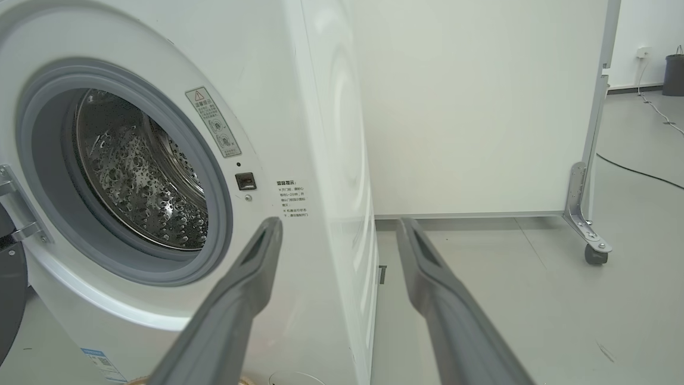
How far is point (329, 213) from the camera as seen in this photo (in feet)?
1.033

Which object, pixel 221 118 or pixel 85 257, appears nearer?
pixel 221 118

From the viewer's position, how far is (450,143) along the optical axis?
2.668 feet

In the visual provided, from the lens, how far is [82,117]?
1.329 ft

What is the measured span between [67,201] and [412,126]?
742 millimetres

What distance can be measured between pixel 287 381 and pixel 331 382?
0.073 meters

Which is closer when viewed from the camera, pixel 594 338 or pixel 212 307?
pixel 212 307

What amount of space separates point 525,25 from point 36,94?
873mm

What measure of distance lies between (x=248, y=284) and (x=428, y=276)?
4.9 cm

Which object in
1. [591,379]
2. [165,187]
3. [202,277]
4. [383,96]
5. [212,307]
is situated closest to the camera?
[212,307]

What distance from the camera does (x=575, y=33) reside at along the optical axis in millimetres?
676

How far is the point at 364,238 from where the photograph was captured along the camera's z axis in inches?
22.36

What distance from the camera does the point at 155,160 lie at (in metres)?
0.645

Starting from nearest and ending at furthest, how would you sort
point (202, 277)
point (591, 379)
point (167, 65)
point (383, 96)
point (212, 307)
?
point (212, 307) < point (167, 65) < point (202, 277) < point (591, 379) < point (383, 96)

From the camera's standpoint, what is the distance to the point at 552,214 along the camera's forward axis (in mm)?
846

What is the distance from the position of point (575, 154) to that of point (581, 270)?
0.289m

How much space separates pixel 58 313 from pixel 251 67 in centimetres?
56.9

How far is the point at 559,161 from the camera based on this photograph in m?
0.786

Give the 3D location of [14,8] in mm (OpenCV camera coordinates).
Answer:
(-326, -186, 269)

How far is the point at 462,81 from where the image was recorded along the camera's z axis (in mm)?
748

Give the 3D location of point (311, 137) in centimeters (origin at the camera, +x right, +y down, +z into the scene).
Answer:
(-3.1, -5.1, 28.2)

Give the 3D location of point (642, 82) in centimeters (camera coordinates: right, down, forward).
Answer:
(224.2, -82.1, 228.7)
